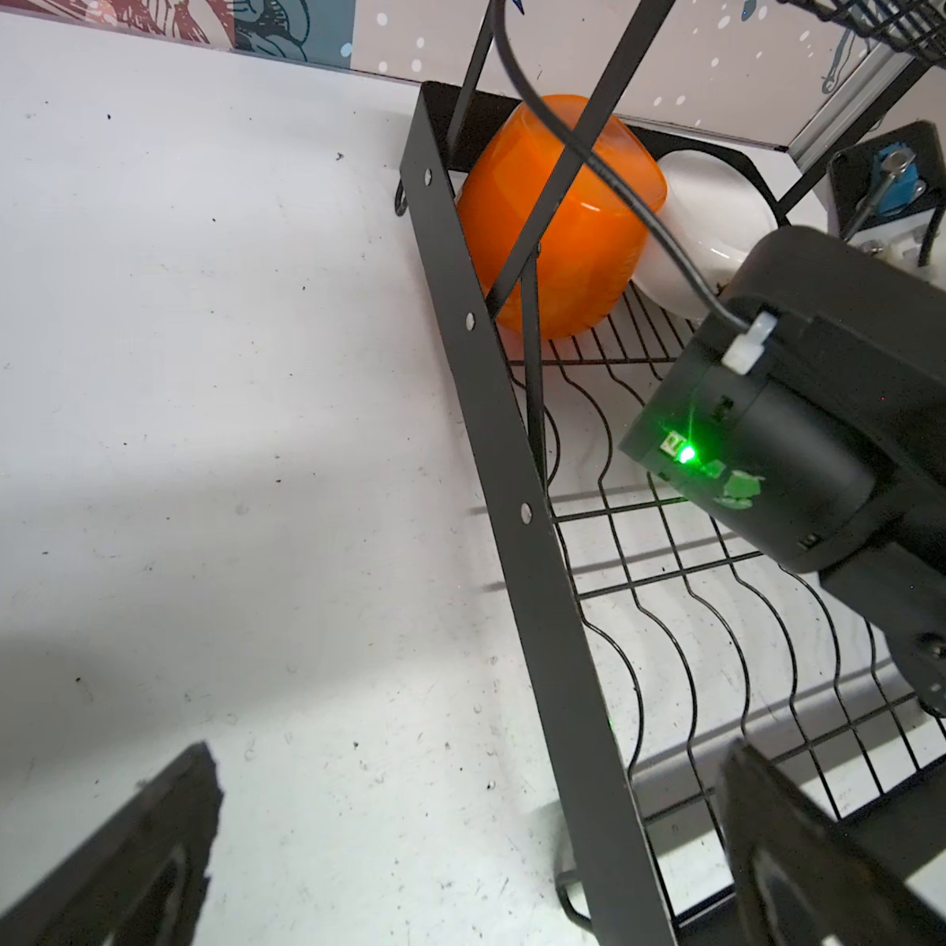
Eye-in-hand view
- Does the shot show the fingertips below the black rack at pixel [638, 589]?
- Yes.
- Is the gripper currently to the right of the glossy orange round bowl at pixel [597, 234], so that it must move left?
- no
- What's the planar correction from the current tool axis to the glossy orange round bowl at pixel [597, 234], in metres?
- You'd move 0.067 m to the right and 0.064 m up.
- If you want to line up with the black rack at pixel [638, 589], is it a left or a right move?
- Looks like right.
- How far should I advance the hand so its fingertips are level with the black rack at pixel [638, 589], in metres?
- I'd say 0.169 m.
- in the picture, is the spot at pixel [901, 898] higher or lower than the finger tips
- In the picture, the spot at pixel [901, 898] appears lower than the finger tips.
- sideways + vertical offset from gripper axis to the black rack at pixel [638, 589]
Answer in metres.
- The alignment correction needed for the black rack at pixel [638, 589] in the gripper's own frame is 0.098 m to the right and 0.102 m down.
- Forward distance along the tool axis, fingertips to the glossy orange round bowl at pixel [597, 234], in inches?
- About 8.4 in along the axis.
